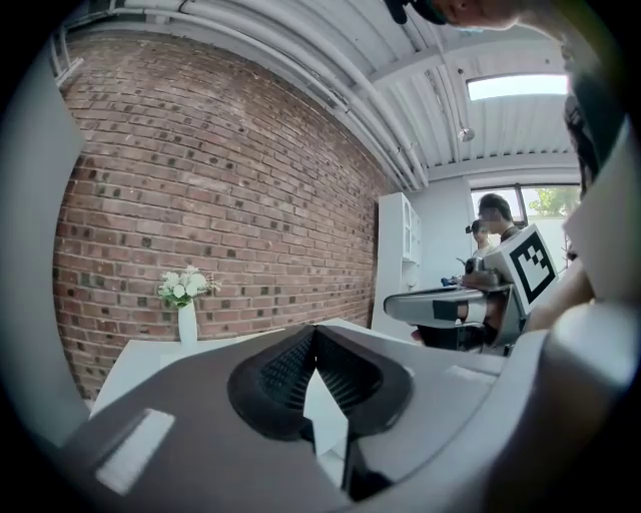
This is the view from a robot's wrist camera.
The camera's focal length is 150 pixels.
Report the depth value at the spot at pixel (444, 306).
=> 115 millimeters
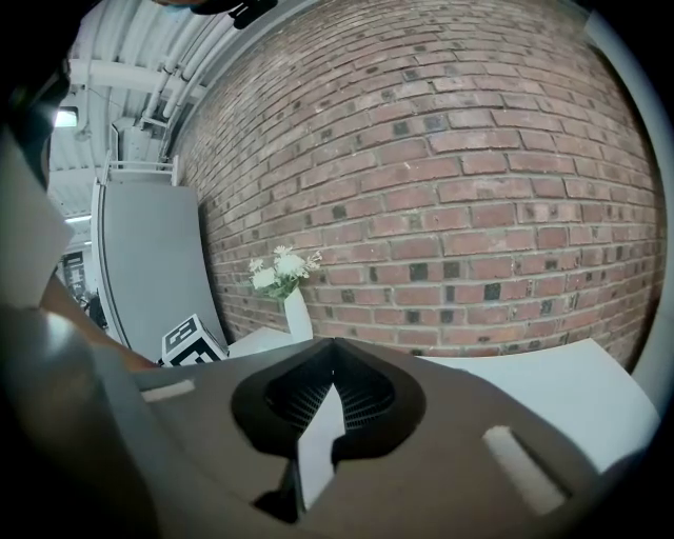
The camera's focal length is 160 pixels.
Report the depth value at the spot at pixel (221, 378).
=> 47 millimeters
